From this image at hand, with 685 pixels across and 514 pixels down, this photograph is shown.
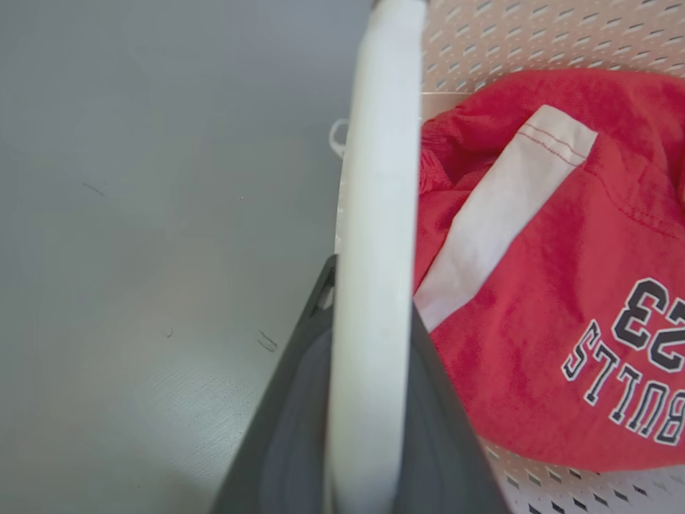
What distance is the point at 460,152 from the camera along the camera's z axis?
14.3cm

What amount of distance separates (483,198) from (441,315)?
46mm

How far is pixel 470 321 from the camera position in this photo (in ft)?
0.417

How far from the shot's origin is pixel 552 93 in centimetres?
13.1

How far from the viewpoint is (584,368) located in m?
0.124

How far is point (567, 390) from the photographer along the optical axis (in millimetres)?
124

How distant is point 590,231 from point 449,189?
52 mm

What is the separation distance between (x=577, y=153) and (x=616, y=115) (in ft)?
0.090

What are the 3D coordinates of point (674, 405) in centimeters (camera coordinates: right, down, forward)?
(12.1, 5.4, 12.1)

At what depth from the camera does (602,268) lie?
0.407ft

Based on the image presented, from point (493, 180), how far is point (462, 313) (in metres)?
0.051

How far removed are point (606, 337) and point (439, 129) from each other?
0.101 meters

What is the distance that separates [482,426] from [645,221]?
3.90 inches

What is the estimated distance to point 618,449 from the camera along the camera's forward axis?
12.3cm

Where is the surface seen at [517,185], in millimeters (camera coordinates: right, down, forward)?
(65, -26, 127)

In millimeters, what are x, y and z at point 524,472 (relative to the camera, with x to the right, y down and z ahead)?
(81, 96, 153)

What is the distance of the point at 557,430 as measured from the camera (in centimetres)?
12.5

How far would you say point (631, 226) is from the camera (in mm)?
126
